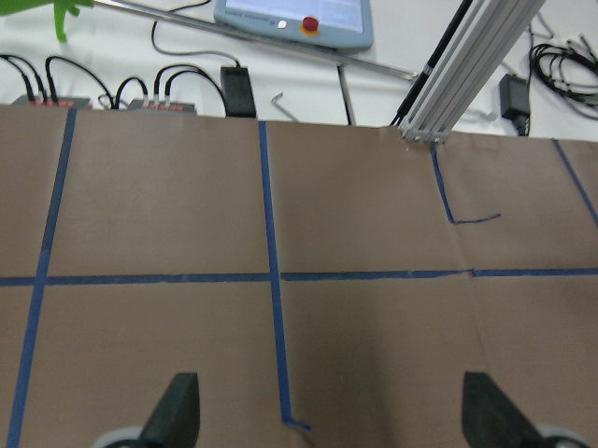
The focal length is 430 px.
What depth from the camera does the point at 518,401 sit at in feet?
1.52

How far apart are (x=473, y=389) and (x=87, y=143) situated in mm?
488

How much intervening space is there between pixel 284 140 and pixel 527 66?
0.55 m

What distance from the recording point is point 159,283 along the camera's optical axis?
1.472 feet

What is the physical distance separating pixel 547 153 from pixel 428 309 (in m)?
0.30

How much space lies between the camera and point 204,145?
1.693 feet

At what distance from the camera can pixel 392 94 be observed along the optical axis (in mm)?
630

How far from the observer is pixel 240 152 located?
520 mm

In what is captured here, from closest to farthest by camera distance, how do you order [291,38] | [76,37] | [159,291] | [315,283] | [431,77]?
1. [159,291]
2. [315,283]
3. [431,77]
4. [76,37]
5. [291,38]

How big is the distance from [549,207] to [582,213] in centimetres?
4.9

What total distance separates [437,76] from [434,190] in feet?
0.45

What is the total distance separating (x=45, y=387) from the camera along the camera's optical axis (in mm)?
397

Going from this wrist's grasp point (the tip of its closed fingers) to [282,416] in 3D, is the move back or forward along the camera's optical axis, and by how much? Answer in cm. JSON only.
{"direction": "forward", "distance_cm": 26.0}

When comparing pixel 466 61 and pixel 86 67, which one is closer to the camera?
pixel 466 61

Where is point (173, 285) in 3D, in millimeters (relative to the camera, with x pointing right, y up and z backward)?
(-135, -64, -450)

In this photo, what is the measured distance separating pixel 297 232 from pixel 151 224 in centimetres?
16.0

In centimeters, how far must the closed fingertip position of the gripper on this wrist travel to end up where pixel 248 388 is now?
29.2

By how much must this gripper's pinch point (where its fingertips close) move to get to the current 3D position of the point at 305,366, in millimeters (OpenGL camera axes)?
(-10, -88, -281)

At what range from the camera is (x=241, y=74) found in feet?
1.90

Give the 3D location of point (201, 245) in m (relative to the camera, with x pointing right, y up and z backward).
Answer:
(-0.111, -0.025, -0.470)

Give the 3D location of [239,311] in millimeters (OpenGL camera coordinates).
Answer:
(-66, -92, -451)

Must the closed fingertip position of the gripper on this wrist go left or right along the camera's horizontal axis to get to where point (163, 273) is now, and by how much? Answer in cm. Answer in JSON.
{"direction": "left", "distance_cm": 15.7}

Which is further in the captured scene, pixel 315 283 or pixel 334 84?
pixel 334 84

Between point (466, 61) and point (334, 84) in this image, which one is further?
point (334, 84)

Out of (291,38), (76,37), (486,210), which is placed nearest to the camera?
(486,210)

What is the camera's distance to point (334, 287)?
1.568ft

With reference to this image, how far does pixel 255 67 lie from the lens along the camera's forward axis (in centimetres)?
61.5
